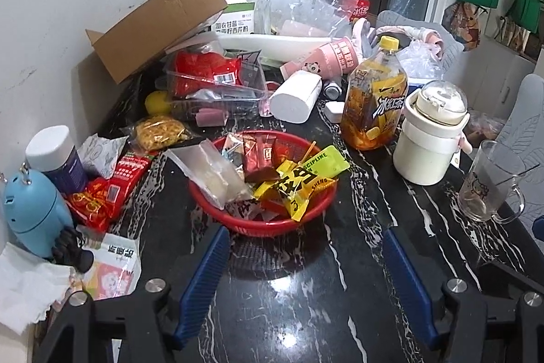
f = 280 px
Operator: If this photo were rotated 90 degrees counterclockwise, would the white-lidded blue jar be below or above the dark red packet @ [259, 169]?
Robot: below
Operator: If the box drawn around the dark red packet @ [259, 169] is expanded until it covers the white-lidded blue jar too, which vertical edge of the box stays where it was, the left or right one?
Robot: right
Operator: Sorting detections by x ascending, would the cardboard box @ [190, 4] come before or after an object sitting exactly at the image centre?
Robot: before
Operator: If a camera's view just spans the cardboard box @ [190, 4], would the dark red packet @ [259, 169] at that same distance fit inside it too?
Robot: yes
